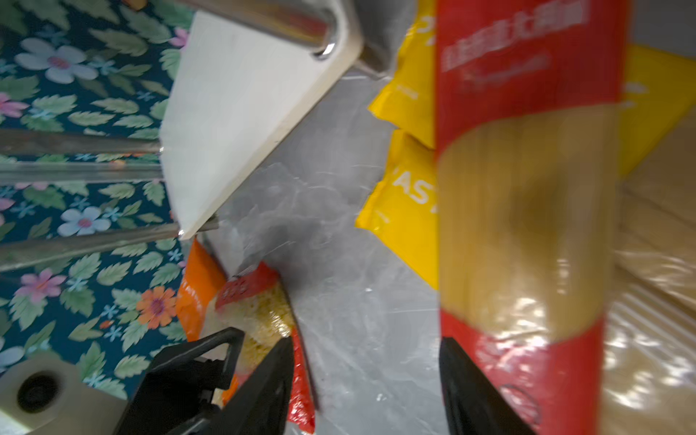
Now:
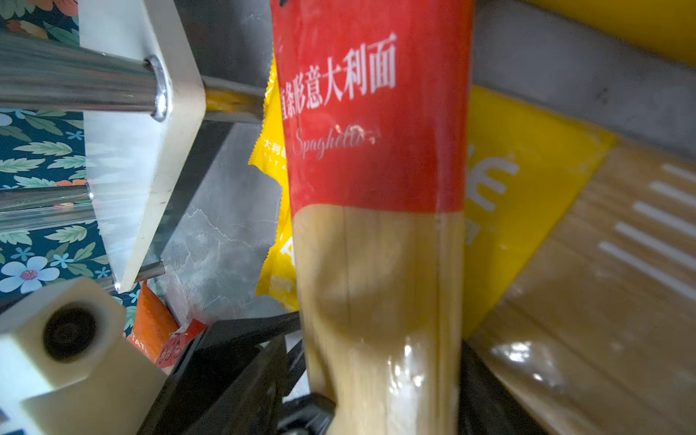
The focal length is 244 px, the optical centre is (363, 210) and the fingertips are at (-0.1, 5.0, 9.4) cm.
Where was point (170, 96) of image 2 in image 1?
[342, 39]
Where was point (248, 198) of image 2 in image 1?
[340, 148]
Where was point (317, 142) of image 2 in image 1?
[496, 74]
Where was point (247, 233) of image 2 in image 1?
[334, 179]
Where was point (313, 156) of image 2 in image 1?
[489, 86]
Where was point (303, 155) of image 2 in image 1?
[477, 87]
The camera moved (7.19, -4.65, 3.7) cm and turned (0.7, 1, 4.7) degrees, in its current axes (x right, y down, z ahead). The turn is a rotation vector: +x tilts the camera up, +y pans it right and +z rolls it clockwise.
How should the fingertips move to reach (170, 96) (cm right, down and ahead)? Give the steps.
Same point in image 1: (342, 39)
Lens distortion: small
Corrected for the turn = (342, 39) rotated by (-0.7, -1, -4.7) degrees = (324, 45)
Parallax in x = 324 - 170 = 154 px
Pixels from centre = 324 - 363 = -39 px
Depth = (focal length × move right - pixels from centre × move ahead) / parallax = (244 × 7.19 - (-39) × 3.7) / 154 = (1754.36 - (-144.3)) / 154 = 1898.66 / 154 = 12.3 cm
Right of the camera ≈ -9.9 cm
Down from the camera ≈ -5.4 cm
Offset = (right, down, depth) - fingertips = (-9.9, -5.4, 12.3) - (-0.1, 5.0, 9.4) = (-9.8, -10.4, 2.9) cm
Between the fingers? no
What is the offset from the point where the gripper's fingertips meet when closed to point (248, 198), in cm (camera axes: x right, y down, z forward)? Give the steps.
Same point in image 1: (340, 148)
Lens distortion: small
Corrected for the turn = (340, 148) rotated by (-0.7, -1, -4.7) degrees = (331, 153)
Parallax in x = 331 - 248 = 83 px
Pixels from centre = 331 - 363 = -32 px
Depth = (focal length × move right - pixels from centre × move ahead) / parallax = (244 × 7.19 - (-32) × 3.7) / 83 = (1754.36 - (-118.4)) / 83 = 1872.76 / 83 = 22.6 cm
Right of the camera = (x - centre x) × depth / focal length = (248 - 363) × 22.6 / 244 = -10.7 cm
Down from the camera = (y - centre y) × depth / focal length = (198 - 210) × 22.6 / 244 = -1.1 cm
Offset = (right, down, depth) - fingertips = (-10.7, -1.1, 22.6) - (-0.1, 5.0, 9.4) = (-10.6, -6.1, 13.2) cm
Between the fingers? no
